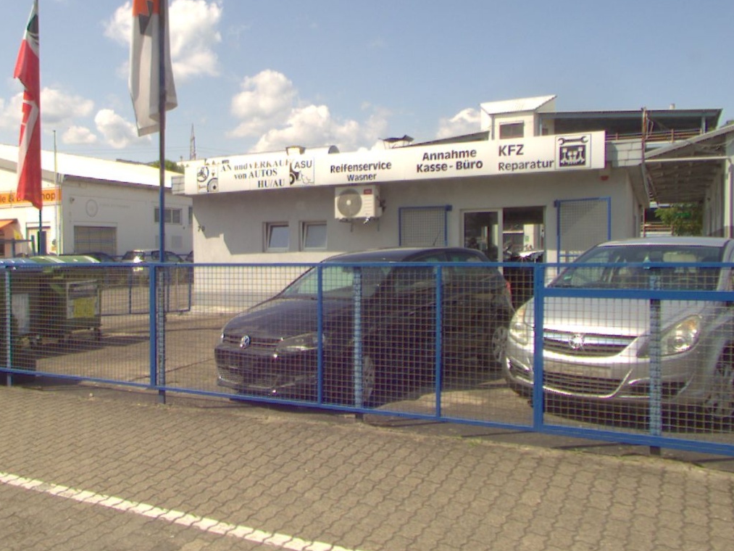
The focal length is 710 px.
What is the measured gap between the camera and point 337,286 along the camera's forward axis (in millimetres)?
5772

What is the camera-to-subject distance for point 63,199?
2851cm

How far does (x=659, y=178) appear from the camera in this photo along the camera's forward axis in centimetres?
4065

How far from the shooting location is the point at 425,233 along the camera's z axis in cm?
1520

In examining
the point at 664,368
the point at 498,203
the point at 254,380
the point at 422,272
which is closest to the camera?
the point at 664,368

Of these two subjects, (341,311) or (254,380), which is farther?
(254,380)

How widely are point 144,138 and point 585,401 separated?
434cm

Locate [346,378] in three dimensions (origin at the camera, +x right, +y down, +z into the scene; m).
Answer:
(-0.20, 0.90, 6.57)

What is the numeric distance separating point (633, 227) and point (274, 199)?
313 inches

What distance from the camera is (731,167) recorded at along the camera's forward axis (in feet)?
101

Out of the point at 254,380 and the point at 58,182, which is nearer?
the point at 254,380

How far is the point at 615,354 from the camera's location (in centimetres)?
547

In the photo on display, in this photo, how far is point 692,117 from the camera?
237 feet

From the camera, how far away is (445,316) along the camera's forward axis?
5409 millimetres

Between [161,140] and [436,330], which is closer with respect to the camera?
[436,330]

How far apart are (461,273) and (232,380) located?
8.27 feet

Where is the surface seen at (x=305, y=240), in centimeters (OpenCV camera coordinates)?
(-145, -78, 1639)

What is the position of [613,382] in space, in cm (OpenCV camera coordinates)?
(164, 70, 523)

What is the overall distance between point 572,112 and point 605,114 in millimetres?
2969

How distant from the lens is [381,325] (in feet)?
18.2

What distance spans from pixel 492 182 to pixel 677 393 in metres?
9.36

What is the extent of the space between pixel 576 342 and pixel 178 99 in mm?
3890

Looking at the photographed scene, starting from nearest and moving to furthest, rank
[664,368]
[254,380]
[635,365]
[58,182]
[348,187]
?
[664,368]
[635,365]
[254,380]
[348,187]
[58,182]
